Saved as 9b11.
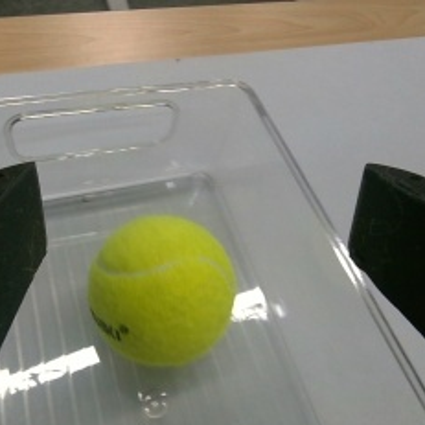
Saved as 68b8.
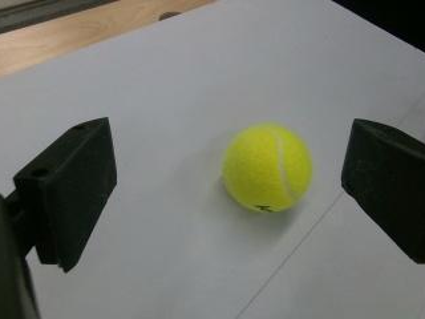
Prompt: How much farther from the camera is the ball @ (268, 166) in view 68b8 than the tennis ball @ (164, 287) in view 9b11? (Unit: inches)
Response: 1.6

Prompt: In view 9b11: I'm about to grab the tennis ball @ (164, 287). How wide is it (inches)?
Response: 2.4

